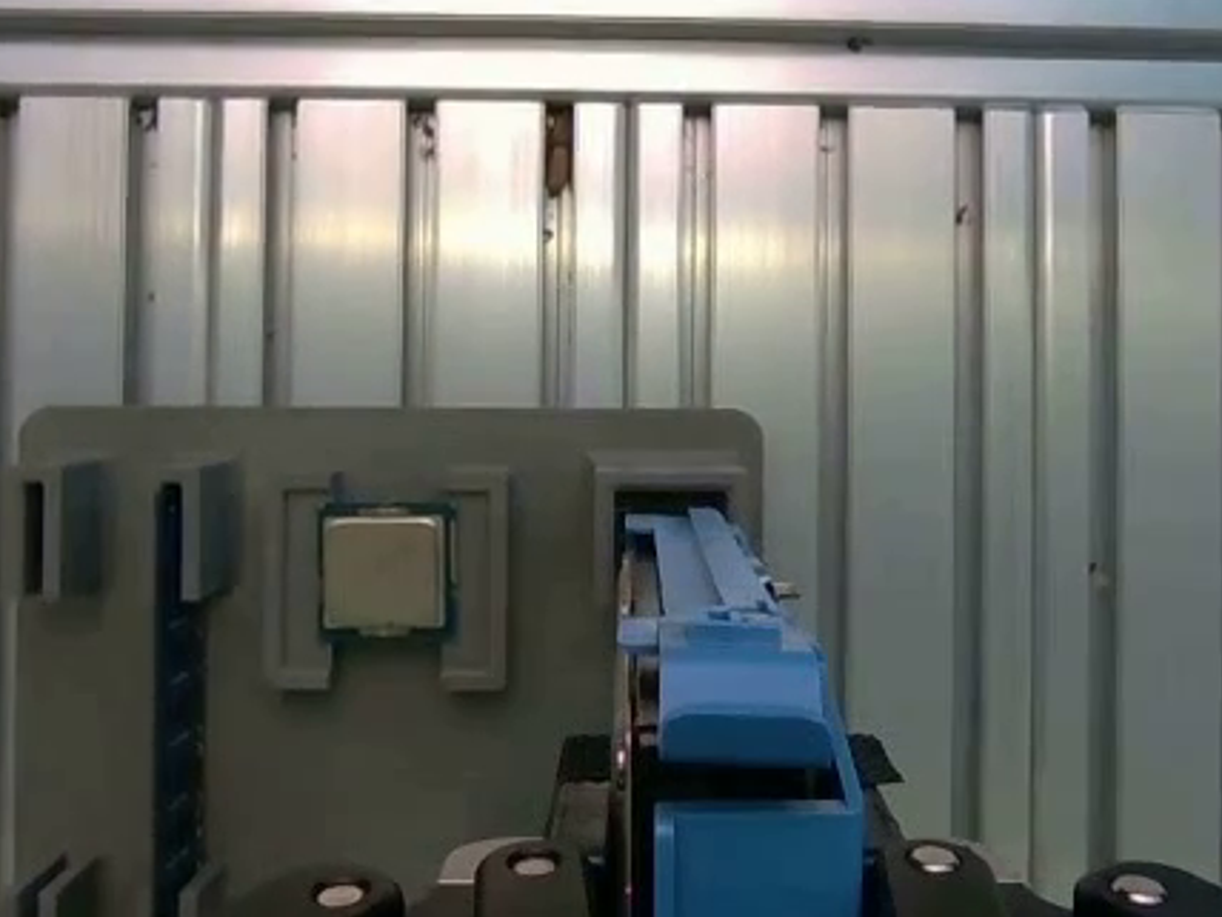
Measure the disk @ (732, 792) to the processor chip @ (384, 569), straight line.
19.7 cm
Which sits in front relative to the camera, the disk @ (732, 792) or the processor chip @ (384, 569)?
The disk
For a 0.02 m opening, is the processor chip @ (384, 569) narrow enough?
Nope
